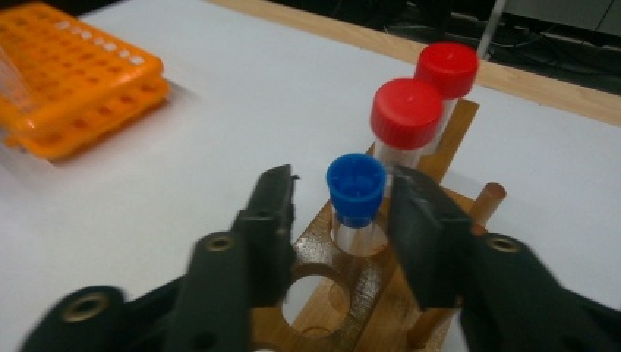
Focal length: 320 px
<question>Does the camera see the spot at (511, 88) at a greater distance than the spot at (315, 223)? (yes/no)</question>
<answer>Yes.</answer>
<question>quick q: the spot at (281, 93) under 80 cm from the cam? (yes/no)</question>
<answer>Yes.</answer>
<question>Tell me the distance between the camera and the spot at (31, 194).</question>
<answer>Around 24.4 cm.</answer>
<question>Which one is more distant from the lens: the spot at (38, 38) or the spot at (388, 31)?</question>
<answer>The spot at (388, 31).</answer>
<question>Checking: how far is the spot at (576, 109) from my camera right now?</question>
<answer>Around 33.4 cm.</answer>
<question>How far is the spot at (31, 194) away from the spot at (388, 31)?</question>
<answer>Around 189.1 cm.</answer>
